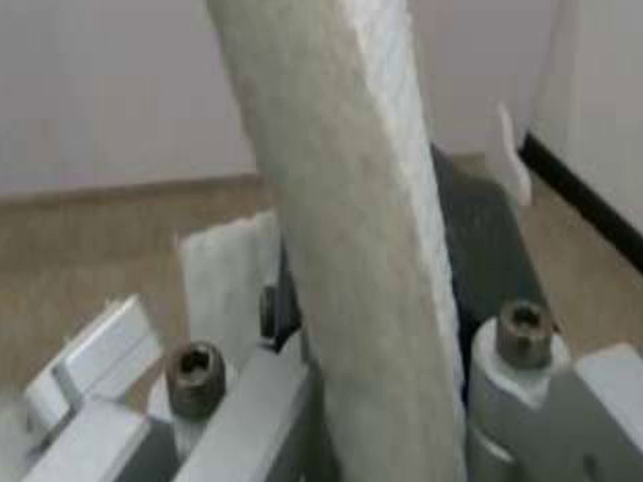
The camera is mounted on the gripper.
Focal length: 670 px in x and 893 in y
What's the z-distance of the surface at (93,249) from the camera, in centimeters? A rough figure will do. The depth is 103 centimeters.
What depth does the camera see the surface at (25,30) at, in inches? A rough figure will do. 37 inches.
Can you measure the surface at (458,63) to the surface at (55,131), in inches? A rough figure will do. About 30 inches.
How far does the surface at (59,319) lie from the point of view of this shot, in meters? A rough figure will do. Depth: 0.92 meters.
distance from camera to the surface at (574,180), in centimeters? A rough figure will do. About 137 centimeters.
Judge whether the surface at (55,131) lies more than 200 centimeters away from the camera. nope
